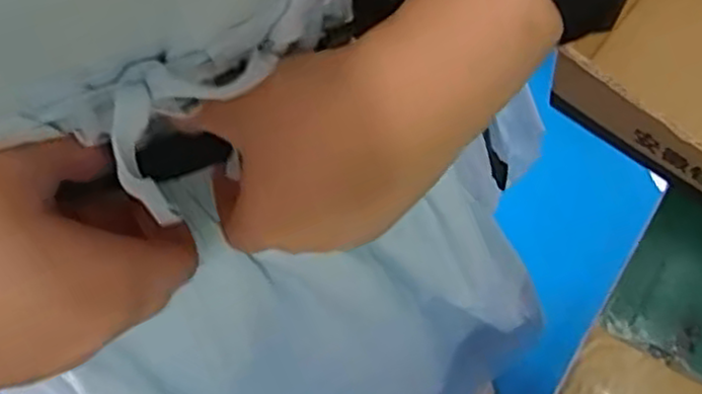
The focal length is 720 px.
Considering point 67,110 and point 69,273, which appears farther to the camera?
point 69,273

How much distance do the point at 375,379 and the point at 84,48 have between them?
406 millimetres

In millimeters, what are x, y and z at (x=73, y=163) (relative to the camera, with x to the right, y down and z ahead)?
(-92, -11, 274)

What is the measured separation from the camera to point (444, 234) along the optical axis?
0.432 metres

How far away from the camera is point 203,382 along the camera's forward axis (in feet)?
1.425

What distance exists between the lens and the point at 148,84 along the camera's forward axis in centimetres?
21.8

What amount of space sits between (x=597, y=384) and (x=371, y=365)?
17.7 centimetres

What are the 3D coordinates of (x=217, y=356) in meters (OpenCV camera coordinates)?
(-0.070, 0.088, 0.418)

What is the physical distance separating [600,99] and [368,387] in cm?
28.4

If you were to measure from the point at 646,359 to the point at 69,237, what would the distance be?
0.318 m

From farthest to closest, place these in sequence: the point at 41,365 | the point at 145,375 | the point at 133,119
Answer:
the point at 145,375
the point at 41,365
the point at 133,119

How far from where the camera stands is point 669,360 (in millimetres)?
407

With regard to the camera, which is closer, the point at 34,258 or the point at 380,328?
the point at 34,258

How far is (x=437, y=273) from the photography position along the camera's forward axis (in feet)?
1.473

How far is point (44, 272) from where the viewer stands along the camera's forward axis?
24.6 centimetres

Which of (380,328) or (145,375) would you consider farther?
(380,328)

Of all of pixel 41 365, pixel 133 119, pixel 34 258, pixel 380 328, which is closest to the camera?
pixel 133 119

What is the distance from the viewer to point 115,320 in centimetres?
27.1

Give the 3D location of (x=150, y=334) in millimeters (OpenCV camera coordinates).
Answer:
(-93, 67, 373)

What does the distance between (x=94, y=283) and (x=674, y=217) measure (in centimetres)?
34.7

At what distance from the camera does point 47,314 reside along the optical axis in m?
0.252

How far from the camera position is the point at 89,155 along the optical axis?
276mm
